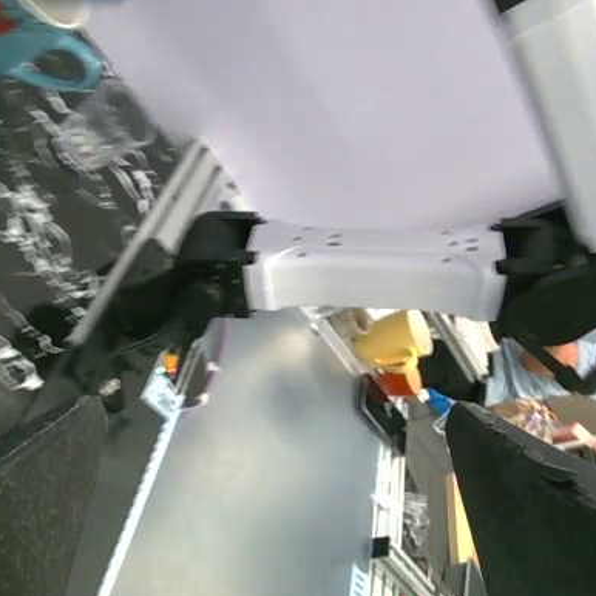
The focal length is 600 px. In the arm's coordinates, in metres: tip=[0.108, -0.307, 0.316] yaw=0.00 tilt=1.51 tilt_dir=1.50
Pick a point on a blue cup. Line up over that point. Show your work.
Blue cup: pixel (0, 20)
Going straight down, the gripper lands: left of the picture
Offset right in the picture ~ -0.049 m (measured in the arm's xy plane; from this camera angle, the point appears right of the landing spot)
Offset up in the picture ~ 0.374 m
Picture right, in the arm's axes = (cos(yaw), sin(yaw)) = (cos(0.00), sin(0.00)) = (1.000, 0.000)
Picture up, in the arm's axes = (-sin(yaw), cos(yaw)) = (0.000, 1.000)
Move = offset right * picture right + offset up * picture up = -0.049 * (1.000, 0.000) + 0.374 * (0.000, 1.000) = (-0.049, 0.374) m
Goal = tip + move = (0.108, -0.307) + (-0.049, 0.374) = (0.059, 0.067) m
Distance to move = sqrt((-0.049)**2 + 0.374**2) = 0.377 m
Lined up already (within 0.02 m)? 0.377 >= 0.02, so no
